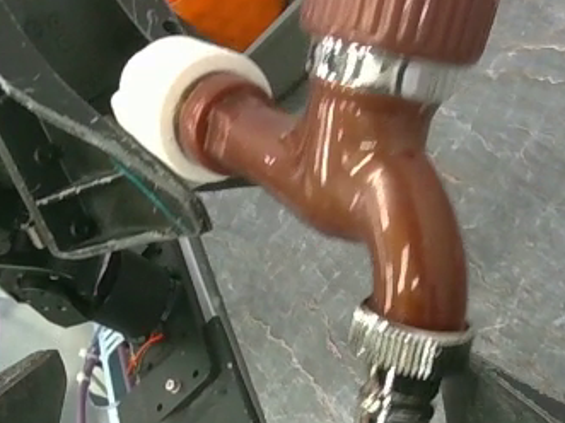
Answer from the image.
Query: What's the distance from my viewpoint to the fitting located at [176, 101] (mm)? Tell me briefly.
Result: That's 182 millimetres.
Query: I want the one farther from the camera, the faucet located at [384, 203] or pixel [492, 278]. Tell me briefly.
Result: My answer is pixel [492, 278].
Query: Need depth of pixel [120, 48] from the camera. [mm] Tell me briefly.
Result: 266 millimetres or so.
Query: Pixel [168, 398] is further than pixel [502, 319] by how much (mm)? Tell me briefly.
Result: Around 131 millimetres deeper.
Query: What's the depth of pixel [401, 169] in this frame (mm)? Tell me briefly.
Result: 128 millimetres, roughly.
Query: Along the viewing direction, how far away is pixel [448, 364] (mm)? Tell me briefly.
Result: 121 millimetres, roughly.
